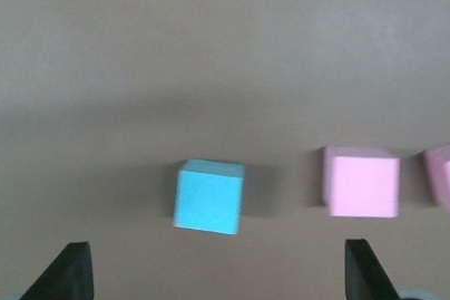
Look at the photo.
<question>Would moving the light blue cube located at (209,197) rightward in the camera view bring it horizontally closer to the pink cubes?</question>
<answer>yes</answer>
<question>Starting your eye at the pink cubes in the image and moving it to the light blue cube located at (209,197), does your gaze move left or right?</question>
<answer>left</answer>
